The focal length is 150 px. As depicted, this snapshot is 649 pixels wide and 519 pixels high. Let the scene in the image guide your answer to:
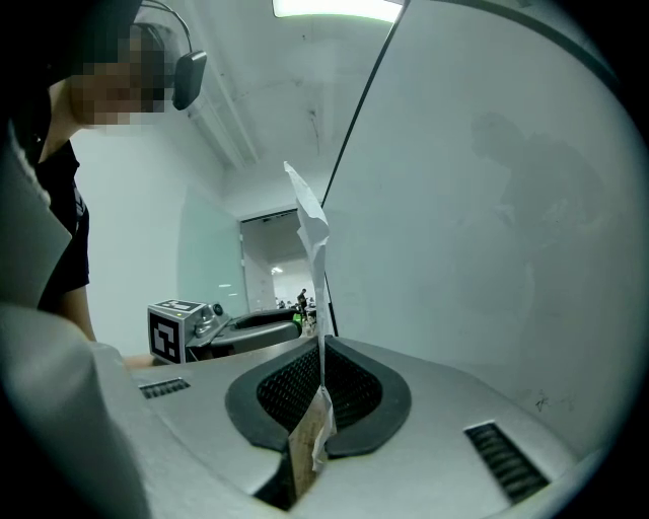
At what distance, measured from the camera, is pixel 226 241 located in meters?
1.63

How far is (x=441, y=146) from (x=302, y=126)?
266.5cm

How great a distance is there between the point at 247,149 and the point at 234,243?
158.1cm

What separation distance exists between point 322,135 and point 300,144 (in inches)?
17.19

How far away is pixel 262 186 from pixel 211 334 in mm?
2413

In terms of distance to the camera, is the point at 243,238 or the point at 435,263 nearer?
the point at 435,263

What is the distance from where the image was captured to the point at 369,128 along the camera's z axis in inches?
13.60

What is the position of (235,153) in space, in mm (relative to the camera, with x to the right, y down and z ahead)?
(-1379, -1619, 1915)

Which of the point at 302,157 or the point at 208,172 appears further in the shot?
the point at 302,157

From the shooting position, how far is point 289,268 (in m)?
2.93

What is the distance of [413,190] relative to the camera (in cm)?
27.0

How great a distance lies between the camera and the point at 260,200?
2031 mm

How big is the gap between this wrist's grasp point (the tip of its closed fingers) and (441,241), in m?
0.26

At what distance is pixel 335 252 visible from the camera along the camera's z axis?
81.1cm

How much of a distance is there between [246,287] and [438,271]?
1932 mm

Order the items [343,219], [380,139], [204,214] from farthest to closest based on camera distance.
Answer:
1. [204,214]
2. [343,219]
3. [380,139]

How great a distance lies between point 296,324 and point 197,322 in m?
0.13

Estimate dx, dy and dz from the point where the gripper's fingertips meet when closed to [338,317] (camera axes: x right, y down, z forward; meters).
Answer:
(0.093, 0.323, 0.804)

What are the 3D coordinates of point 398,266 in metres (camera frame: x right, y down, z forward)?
(0.179, 0.021, 0.350)

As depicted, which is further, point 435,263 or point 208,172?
point 208,172

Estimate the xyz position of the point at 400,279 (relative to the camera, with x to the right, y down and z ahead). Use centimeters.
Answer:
(18.4, 5.3, 34.8)

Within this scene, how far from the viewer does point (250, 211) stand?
1.99 m

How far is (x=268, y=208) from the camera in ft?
6.55

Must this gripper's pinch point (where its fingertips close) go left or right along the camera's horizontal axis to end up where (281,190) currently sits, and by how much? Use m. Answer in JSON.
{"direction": "left", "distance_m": 0.615}

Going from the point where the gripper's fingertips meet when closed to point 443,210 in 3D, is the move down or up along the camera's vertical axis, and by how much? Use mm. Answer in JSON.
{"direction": "up", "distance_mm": 133}

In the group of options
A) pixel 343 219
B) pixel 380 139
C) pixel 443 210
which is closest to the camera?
pixel 443 210

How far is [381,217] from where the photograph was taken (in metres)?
0.38
